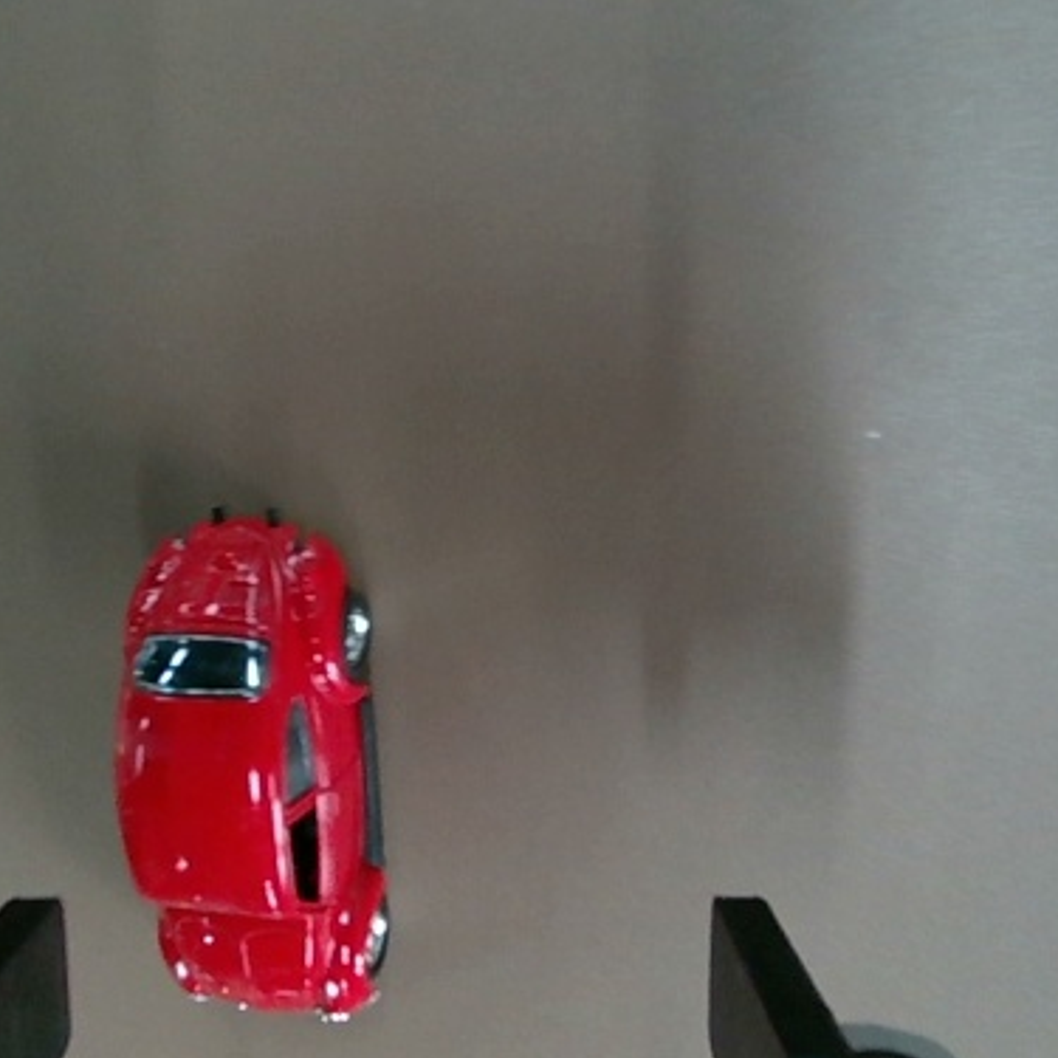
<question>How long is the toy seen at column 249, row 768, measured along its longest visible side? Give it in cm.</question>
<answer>10.0 centimetres</answer>
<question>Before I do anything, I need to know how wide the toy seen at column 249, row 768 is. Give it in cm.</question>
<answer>5.1 centimetres</answer>
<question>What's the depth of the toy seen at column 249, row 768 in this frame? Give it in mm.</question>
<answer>194 millimetres</answer>
